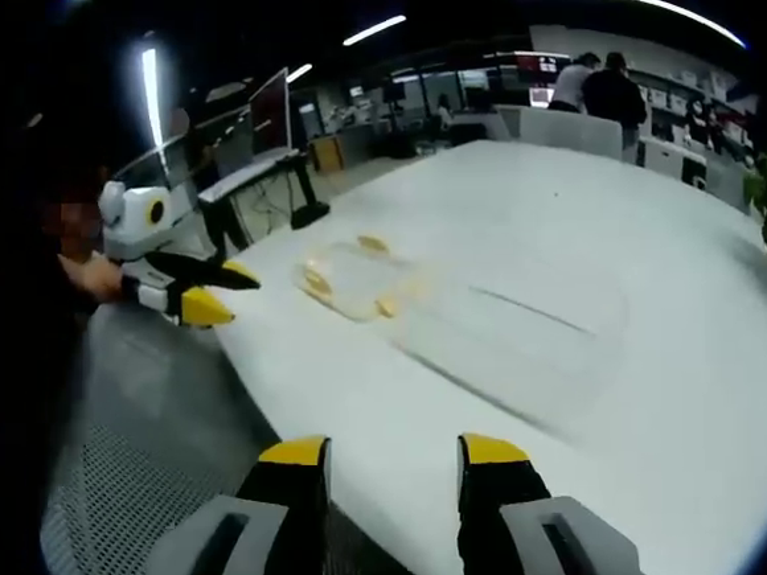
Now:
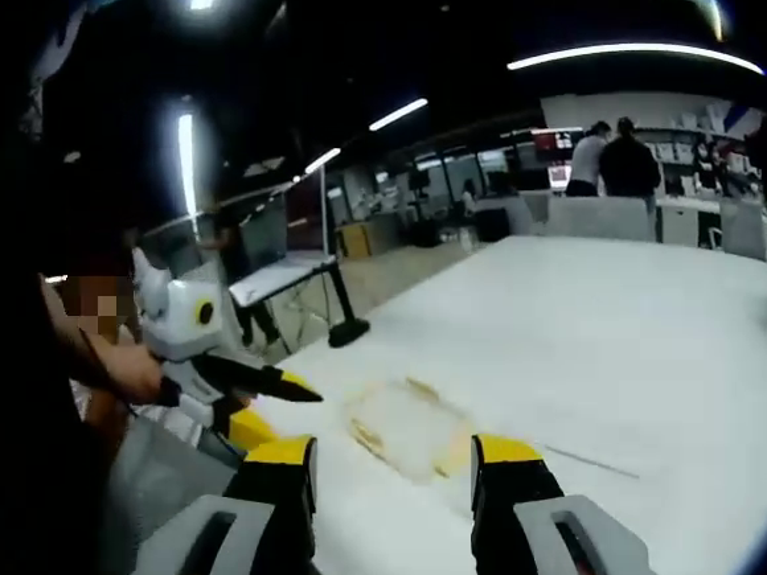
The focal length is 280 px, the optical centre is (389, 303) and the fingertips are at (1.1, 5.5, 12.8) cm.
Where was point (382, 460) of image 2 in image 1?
[328, 306]
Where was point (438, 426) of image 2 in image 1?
[387, 276]
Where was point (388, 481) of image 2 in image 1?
[332, 323]
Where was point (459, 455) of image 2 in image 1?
[405, 295]
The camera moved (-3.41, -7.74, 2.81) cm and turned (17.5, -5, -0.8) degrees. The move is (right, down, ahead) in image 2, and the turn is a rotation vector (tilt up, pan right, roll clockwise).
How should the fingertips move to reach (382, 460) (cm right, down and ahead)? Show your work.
Same point in image 1: (328, 306)
Lens distortion: too large to triangulate
Depth ~ 28.3 cm
Right of the camera ~ -0.8 cm
Down from the camera ~ 17.8 cm
From the fingertips = (right, down, depth) - fingertips = (-0.8, 17.8, 28.3) - (1.1, 5.5, 12.8) = (-1.9, 12.3, 15.5) cm
Between the fingers? no
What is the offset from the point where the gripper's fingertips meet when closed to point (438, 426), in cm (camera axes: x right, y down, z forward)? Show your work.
Same point in image 1: (387, 276)
Lens distortion: too large to triangulate
Depth ~ 31.4 cm
Right of the camera ~ 5.9 cm
Down from the camera ~ 14.9 cm
From the fingertips = (right, down, depth) - fingertips = (5.9, 14.9, 31.4) - (1.1, 5.5, 12.8) = (4.8, 9.4, 18.6) cm
Between the fingers? no
